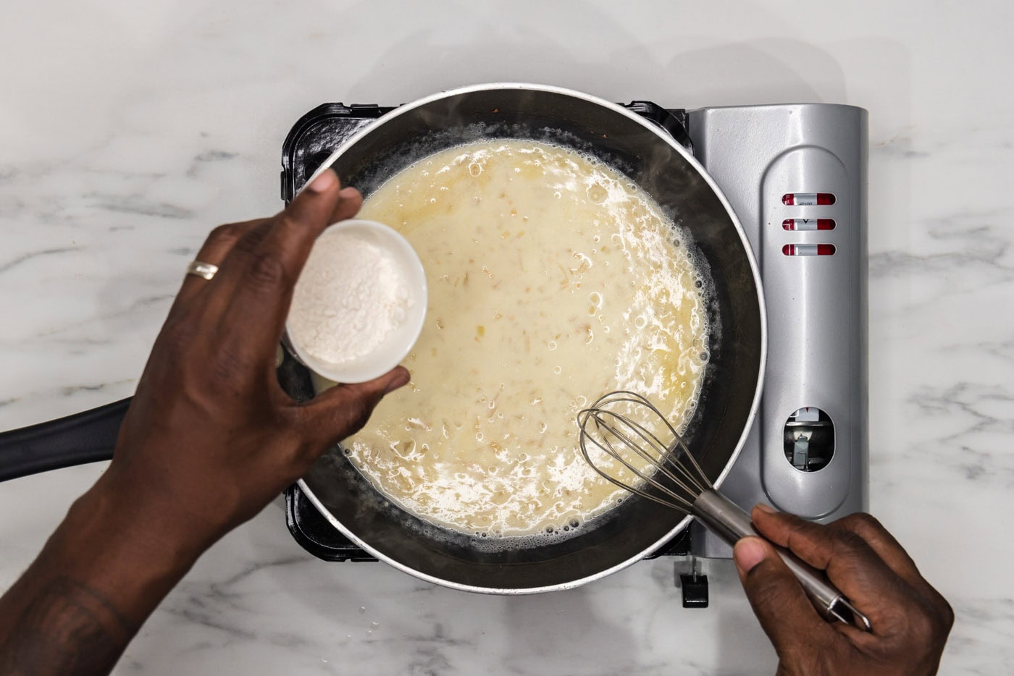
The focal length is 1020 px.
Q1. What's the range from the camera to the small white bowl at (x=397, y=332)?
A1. 48.4cm.

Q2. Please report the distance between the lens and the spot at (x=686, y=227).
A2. 59.2cm.

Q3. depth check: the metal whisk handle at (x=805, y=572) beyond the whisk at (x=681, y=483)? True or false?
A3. False.

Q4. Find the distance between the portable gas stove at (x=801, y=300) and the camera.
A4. 55.7cm.

